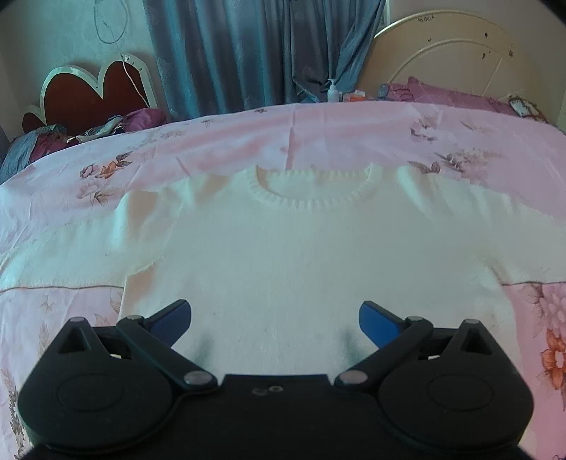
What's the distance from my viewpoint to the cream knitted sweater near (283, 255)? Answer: Depth: 23.9 centimeters.
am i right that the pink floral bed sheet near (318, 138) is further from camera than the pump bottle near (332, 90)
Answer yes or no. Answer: No
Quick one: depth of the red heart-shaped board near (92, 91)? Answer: It's 123.8 centimeters away.
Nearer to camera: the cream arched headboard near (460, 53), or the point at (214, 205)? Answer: The point at (214, 205) is closer.
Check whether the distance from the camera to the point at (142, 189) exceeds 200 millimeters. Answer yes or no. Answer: Yes
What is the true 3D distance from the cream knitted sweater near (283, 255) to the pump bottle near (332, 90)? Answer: That's roughly 131.1 centimeters.
